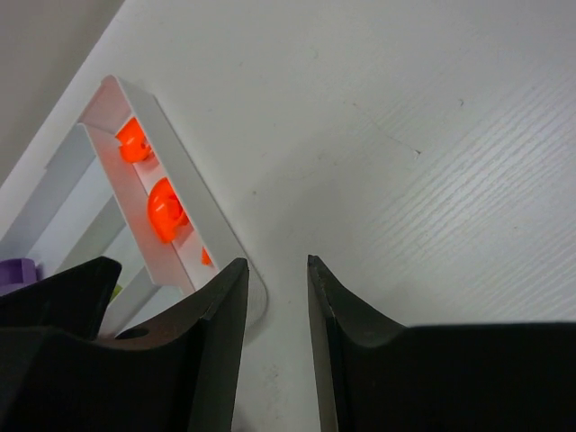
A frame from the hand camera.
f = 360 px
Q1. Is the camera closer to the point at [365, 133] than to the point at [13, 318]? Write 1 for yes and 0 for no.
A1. 0

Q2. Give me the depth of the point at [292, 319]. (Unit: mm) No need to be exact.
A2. 247 millimetres

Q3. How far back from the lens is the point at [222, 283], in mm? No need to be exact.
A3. 112 millimetres

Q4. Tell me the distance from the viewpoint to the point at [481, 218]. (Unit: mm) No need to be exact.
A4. 199 millimetres

